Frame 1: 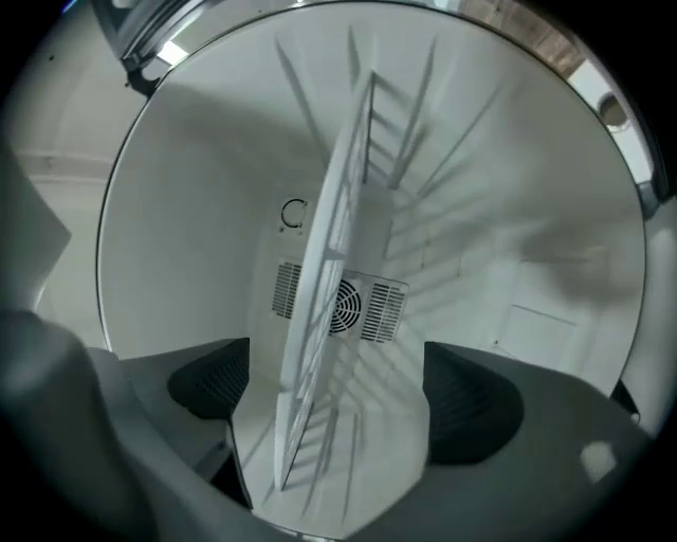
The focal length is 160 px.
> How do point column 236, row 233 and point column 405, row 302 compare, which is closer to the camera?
point column 236, row 233
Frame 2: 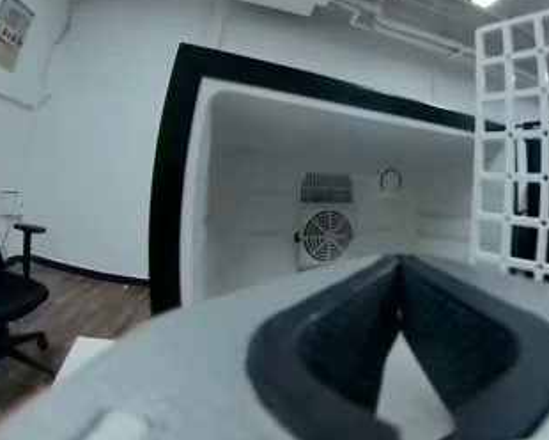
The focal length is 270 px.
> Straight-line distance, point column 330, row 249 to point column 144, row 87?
285.0 centimetres
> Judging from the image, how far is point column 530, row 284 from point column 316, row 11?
329.3 centimetres
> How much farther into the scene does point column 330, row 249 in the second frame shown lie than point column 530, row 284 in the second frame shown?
37.8 centimetres
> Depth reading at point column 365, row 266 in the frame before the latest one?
22.1 centimetres
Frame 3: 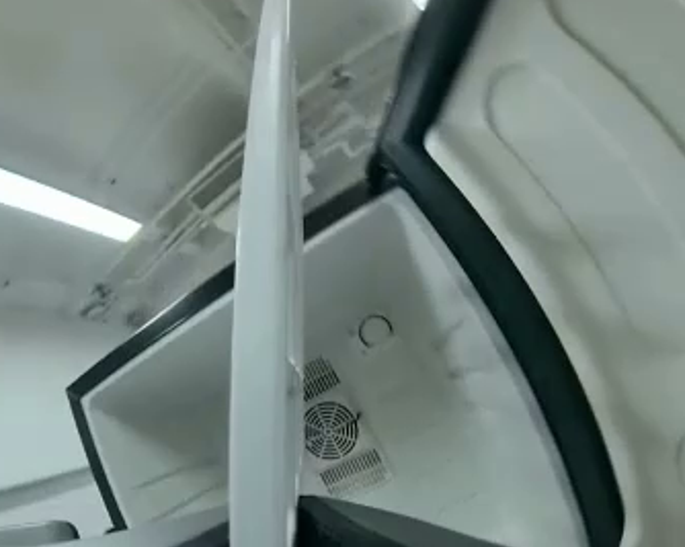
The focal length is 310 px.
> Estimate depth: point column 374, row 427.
38.1 centimetres
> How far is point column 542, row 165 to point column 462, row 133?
4.7 centimetres
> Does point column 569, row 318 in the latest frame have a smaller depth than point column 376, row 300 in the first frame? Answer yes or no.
yes
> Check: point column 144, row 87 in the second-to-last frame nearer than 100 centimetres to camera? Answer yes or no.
no
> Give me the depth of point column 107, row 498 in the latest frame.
19.9 centimetres
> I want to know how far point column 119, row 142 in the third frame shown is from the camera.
208.1 centimetres
